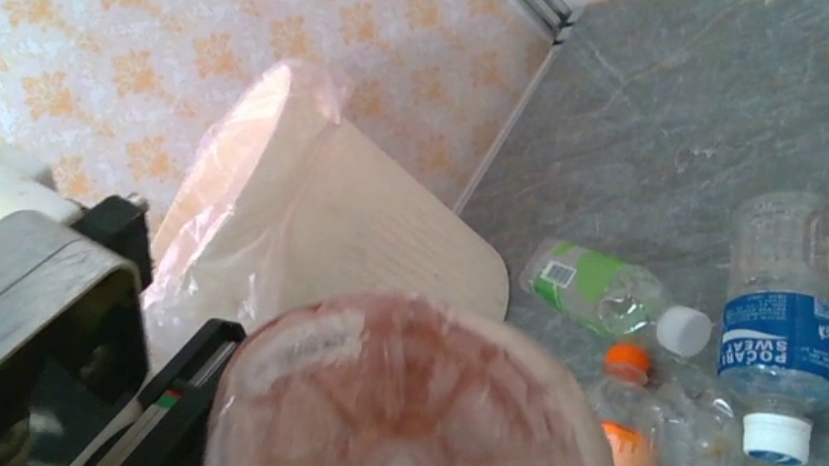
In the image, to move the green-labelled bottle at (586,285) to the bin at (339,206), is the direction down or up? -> up
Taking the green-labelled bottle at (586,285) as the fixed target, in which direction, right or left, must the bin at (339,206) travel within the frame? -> right
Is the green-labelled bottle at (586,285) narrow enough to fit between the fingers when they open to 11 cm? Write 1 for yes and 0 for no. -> 1
